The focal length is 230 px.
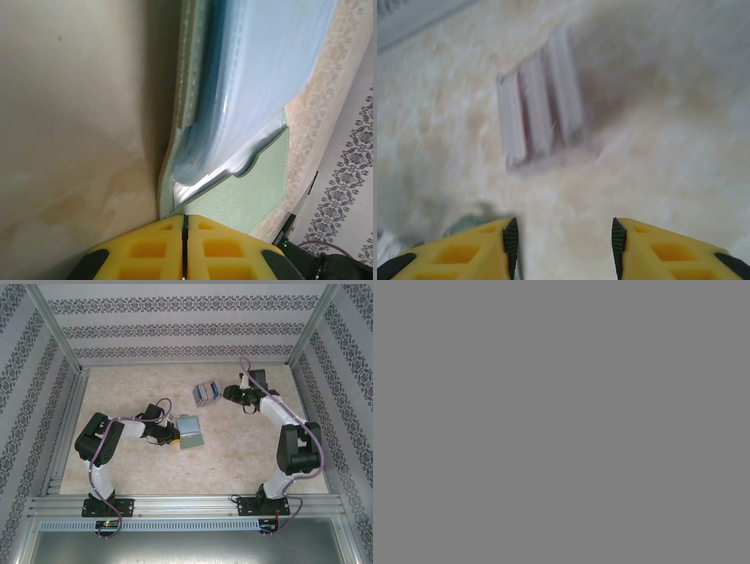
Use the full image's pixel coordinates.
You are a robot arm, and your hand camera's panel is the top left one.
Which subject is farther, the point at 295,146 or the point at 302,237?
the point at 302,237

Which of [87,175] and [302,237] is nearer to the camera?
[87,175]

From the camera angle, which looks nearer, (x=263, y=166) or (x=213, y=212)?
(x=213, y=212)

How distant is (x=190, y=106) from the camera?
0.221ft

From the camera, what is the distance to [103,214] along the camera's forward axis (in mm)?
65

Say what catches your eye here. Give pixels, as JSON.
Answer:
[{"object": "pale blue sleeve", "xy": [262, 70]}]

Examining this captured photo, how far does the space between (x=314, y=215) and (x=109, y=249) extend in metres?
0.782

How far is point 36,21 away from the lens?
0.038 metres

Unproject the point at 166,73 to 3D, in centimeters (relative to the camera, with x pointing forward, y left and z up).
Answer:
(6.4, 0.4, 1.9)

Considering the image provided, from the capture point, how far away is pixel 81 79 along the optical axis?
1.83 inches

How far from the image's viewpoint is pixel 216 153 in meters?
0.080

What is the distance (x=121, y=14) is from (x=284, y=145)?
153 millimetres

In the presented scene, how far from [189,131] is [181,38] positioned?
1.09 inches

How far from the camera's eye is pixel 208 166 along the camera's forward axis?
0.080m

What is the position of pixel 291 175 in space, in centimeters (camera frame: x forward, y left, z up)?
(29.9, -14.2, -4.4)

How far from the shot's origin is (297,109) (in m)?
0.198

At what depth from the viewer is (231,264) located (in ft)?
0.188

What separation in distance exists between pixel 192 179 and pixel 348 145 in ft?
2.158
